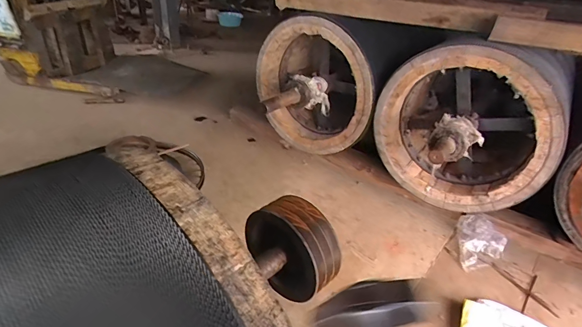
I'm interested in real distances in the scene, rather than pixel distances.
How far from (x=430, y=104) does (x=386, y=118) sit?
12.83 inches

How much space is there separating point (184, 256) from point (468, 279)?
3.663 feet

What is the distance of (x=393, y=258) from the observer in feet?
4.06

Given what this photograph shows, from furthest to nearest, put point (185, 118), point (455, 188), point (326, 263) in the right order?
point (185, 118) > point (455, 188) > point (326, 263)

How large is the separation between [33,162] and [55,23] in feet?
2.85

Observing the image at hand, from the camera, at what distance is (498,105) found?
1.49 metres

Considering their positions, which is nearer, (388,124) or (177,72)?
(388,124)

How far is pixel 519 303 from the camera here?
1.11m

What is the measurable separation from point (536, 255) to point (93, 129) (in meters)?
2.06

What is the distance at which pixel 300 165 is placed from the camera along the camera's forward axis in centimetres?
167.2

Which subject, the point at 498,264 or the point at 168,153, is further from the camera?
the point at 168,153

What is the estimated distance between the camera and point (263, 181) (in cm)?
151.5

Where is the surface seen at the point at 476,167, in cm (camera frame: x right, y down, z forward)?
(73.8, 1.4, 140.2)

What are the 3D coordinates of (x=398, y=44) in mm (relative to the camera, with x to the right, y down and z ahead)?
(419, -463, 1372)

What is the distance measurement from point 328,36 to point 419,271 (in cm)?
91.6

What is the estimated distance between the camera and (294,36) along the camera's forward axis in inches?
56.40

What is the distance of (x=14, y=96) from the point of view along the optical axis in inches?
77.91

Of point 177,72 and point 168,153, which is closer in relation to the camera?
point 168,153

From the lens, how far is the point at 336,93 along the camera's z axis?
1.55 meters

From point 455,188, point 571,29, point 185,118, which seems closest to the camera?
point 571,29

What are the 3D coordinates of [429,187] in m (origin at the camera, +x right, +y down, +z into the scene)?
(0.518, 0.089, 1.319)

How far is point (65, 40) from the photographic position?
6.796ft

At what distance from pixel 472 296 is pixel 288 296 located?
702 millimetres
